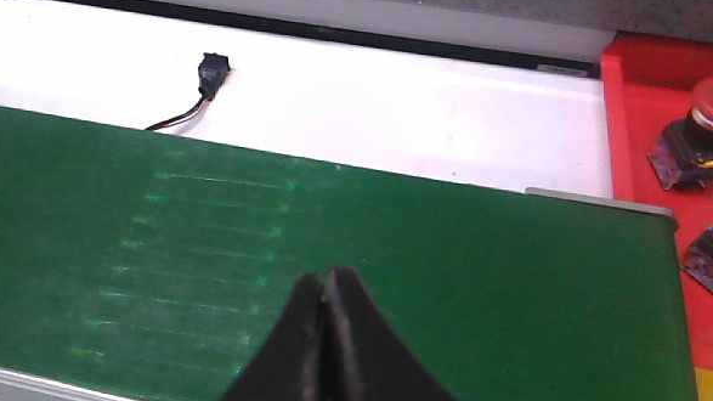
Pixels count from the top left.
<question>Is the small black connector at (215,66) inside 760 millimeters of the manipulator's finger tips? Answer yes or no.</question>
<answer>Yes.</answer>
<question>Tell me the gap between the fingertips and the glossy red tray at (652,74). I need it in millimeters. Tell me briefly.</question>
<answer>429 millimeters from the fingertips.</answer>
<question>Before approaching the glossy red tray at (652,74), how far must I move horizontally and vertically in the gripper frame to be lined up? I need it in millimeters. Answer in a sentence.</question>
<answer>Go 245 millimeters to the right and 32 millimeters down.</answer>
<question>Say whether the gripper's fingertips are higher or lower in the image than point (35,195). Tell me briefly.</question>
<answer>The gripper's fingertips are lower in the image.</answer>
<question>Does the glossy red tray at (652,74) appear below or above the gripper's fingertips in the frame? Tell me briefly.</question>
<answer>The glossy red tray at (652,74) appears above the gripper's fingertips in the frame.</answer>
